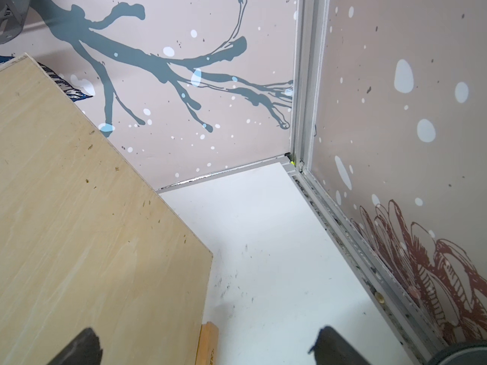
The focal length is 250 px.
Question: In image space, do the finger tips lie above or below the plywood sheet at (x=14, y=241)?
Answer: below

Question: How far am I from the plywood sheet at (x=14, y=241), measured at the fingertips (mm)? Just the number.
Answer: 151

